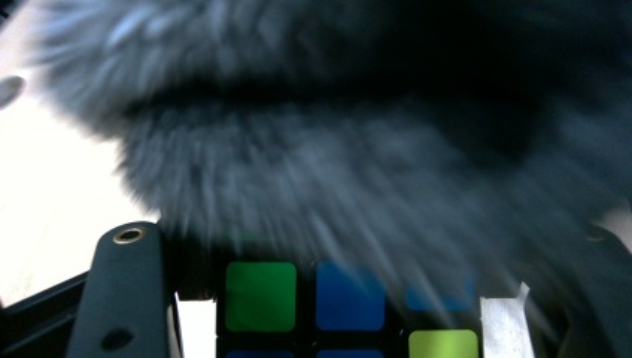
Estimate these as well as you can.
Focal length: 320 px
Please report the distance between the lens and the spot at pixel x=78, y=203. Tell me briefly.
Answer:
It's 9.5 in away.
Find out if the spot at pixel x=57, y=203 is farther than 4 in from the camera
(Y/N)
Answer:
Y
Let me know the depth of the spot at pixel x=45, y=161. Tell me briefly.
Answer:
It's roughly 10.7 in from the lens.
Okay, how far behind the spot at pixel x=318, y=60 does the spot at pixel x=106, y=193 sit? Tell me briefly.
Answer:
By about 7.0 in.
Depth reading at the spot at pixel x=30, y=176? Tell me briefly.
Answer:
Somewhere near 10.5 in.
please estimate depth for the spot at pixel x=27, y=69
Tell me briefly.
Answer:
It's about 13.6 in away.
